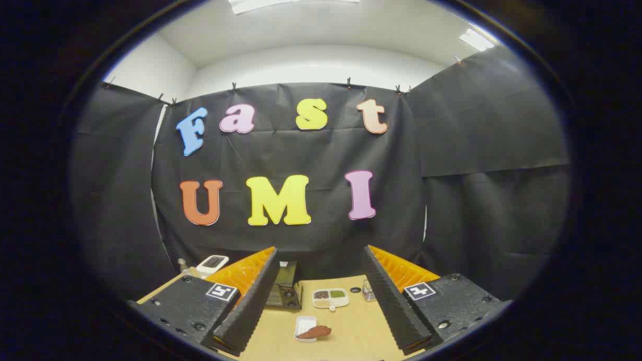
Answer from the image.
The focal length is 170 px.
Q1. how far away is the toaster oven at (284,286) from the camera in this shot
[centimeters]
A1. 46.9 centimeters

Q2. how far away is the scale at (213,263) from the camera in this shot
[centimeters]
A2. 65.1 centimeters

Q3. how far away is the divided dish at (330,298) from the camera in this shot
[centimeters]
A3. 57.3 centimeters

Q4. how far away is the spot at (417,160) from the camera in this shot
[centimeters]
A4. 94.3 centimeters

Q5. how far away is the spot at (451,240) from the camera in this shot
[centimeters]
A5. 68.3 centimeters

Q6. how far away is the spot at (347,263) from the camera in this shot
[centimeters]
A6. 86.0 centimeters

